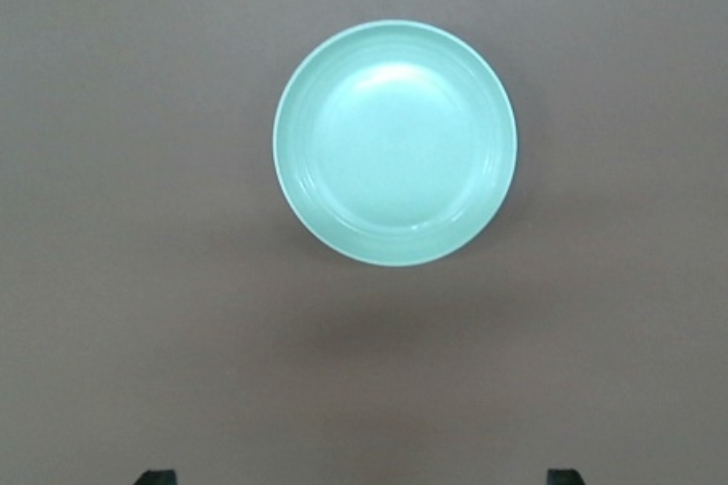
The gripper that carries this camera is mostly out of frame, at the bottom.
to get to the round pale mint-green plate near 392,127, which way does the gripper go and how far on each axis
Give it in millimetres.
right by 1, up by 131, forward by 369
